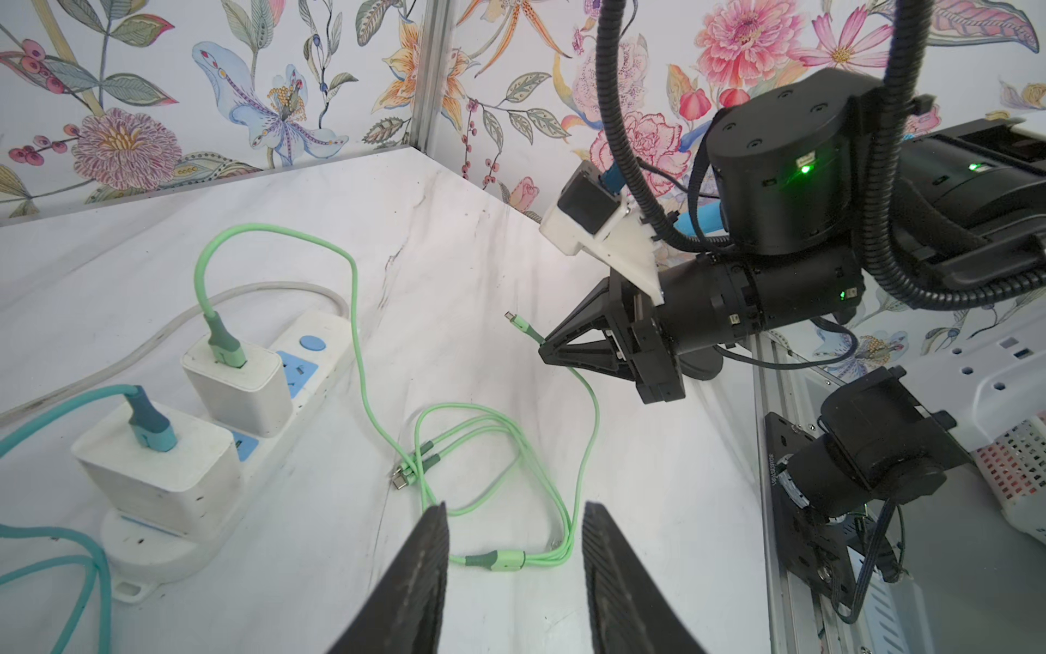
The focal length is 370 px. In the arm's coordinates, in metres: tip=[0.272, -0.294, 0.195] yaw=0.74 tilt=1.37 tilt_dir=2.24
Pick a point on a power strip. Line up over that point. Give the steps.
Power strip: at (154, 557)
Spot straight below the gripper: below the image
Offset right in the image ~ -0.142 m
Offset up in the image ~ 0.032 m
Image right, in the arm's axes = (cos(yaw), sin(yaw)) = (cos(0.74), sin(0.74)) = (0.738, 0.674)
Image up, in the arm's axes = (-sin(yaw), cos(yaw)) = (-0.674, 0.738)
Move = offset right * image right + offset up * image up = -0.142 * (0.738, 0.674) + 0.032 * (-0.674, 0.738) = (-0.126, -0.072) m
Target = tip + move = (0.272, -0.294) + (-0.126, -0.072) = (0.146, -0.366) m
Distance to move = sqrt((-0.126)**2 + (-0.072)**2) = 0.145 m
Lined up already (within 0.02 m)? 0.145 >= 0.02, so no
